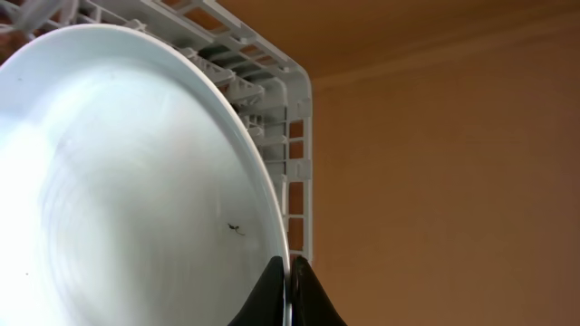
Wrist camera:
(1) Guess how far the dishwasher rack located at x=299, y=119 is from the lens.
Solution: Maybe 440 millimeters.
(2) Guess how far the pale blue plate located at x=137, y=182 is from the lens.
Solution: Maybe 140 millimeters.
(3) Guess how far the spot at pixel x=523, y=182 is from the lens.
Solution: Maybe 432 millimeters.
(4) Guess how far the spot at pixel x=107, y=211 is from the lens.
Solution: Maybe 146 millimeters.
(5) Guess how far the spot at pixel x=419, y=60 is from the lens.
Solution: Maybe 526 millimeters.
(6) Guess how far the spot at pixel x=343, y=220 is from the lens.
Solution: Maybe 557 millimeters.
